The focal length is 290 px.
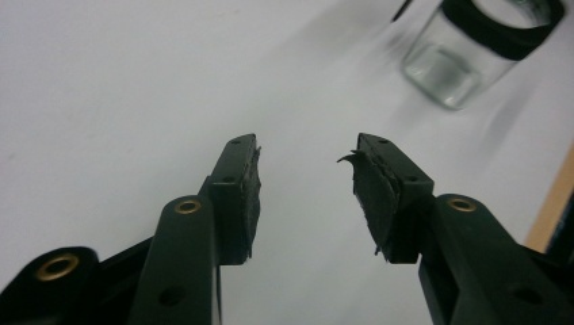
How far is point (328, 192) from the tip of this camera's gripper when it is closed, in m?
0.113

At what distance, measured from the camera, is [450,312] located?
62 millimetres

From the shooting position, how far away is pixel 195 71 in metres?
0.254

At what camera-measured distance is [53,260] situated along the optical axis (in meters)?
0.059

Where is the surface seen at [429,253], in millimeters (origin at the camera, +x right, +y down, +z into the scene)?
(36, 23, 74)

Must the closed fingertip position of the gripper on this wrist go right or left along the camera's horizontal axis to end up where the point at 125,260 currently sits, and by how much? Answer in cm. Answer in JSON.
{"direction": "left", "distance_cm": 4.7}

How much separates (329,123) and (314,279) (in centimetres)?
12.3

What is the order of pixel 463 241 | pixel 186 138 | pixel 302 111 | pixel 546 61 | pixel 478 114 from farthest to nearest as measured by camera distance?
pixel 546 61
pixel 478 114
pixel 302 111
pixel 186 138
pixel 463 241

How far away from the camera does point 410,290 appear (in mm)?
198

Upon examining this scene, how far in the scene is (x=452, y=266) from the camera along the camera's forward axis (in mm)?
61

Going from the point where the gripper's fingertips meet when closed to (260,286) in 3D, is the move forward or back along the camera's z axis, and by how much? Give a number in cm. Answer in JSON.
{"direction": "forward", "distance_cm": 7.7}

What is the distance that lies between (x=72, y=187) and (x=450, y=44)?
0.296 metres

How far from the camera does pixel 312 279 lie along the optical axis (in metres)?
0.194

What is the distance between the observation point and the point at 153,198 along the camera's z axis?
0.205m

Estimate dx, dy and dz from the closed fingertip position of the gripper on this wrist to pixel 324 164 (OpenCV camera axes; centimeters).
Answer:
(1.9, -0.1, 11.9)

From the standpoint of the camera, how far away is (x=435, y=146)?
250mm

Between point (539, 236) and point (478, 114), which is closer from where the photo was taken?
point (539, 236)

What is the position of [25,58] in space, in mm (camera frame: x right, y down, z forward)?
(-216, -86, 241)

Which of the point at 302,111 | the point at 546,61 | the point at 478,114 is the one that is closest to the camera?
the point at 302,111

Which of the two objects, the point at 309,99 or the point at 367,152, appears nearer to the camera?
the point at 367,152

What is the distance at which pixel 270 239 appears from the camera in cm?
20.2

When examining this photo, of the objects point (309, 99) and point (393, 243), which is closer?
point (393, 243)

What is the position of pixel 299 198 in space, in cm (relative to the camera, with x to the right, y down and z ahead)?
(0.9, 2.6, 21.7)

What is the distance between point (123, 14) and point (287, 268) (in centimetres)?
27.1

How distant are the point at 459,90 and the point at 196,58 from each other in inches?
8.96

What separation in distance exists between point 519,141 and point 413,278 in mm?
167

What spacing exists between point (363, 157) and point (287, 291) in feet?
0.403
